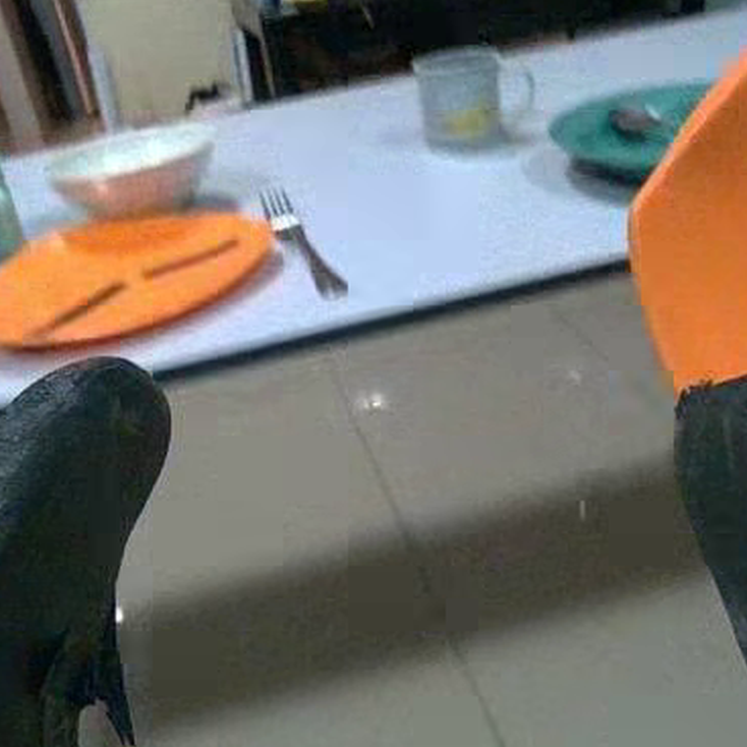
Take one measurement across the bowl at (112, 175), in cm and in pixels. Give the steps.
Real size: about 12.6 cm
Edge pixels: (51, 183), (206, 164)
Apparent size = sqrt((206 - 51)^2 + (183 - 164)^2) = 156 px
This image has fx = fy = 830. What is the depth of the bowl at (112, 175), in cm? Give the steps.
Depth = focal length * real size / apparent size = 830 * 12.6 / 156 = 67.0 cm
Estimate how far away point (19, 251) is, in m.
0.665
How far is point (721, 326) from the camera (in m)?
0.205
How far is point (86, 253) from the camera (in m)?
0.632
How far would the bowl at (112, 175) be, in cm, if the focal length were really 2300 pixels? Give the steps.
Depth = focal length * real size / apparent size = 2300 * 12.6 / 156 = 185.8 cm
